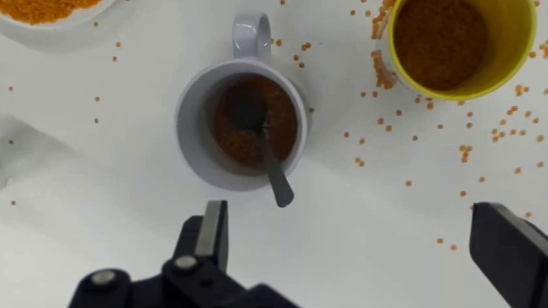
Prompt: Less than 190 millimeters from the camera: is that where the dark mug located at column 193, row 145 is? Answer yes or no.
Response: no

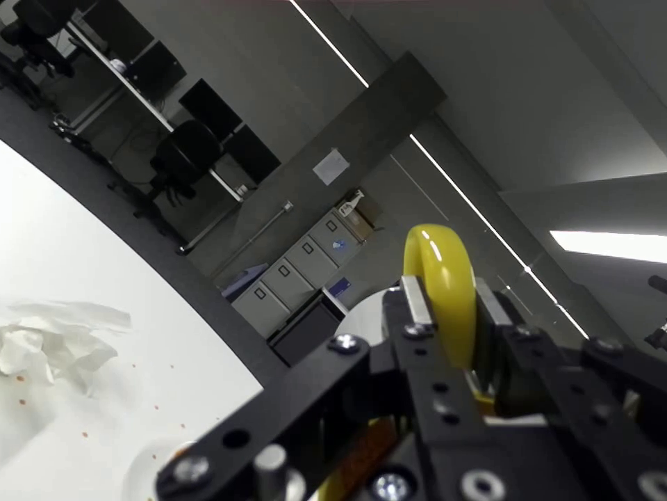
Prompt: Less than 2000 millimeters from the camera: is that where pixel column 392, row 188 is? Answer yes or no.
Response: no

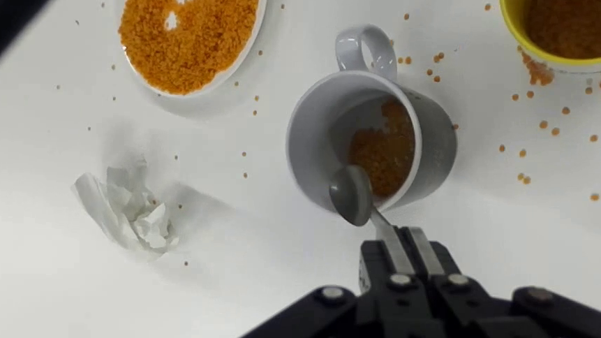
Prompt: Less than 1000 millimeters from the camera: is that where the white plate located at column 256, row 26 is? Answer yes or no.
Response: yes

